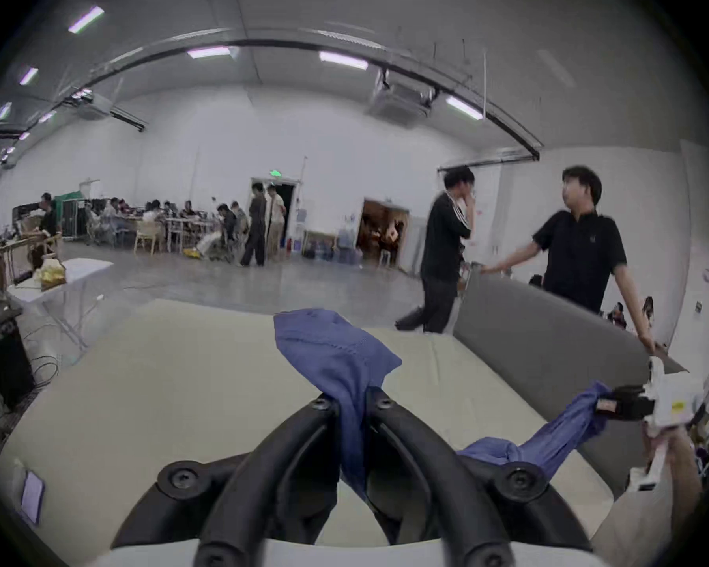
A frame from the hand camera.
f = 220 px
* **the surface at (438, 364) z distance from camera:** 3 ft.
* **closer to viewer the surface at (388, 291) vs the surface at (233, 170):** The surface at (388, 291).
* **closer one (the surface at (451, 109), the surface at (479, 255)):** The surface at (451, 109).
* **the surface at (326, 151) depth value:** 20 ft.
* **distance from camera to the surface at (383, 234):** 25 ft.
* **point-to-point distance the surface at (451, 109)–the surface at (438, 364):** 24 ft.
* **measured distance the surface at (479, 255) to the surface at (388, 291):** 15 ft.
